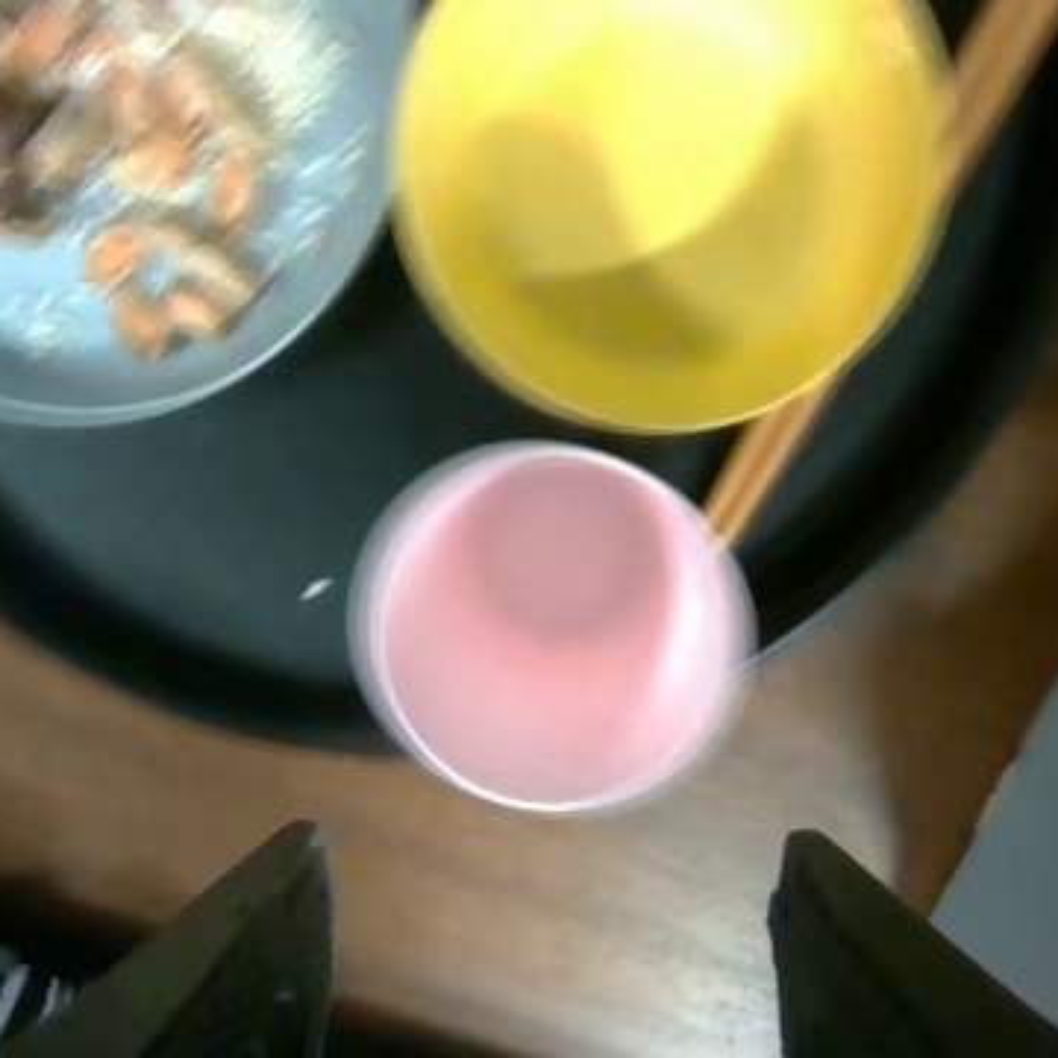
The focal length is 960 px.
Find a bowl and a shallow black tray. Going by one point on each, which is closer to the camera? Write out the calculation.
Bowl: pixel (668, 166), depth ≈ 25.3 cm
Shallow black tray: pixel (148, 533), depth ≈ 28.2 cm
Compare the depths: 25.3 < 28.2
Closer: bowl
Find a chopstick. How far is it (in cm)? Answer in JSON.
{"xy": [988, 60], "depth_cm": 23.3}
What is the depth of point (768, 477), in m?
0.266
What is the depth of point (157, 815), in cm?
30.2
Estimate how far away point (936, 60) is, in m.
0.245
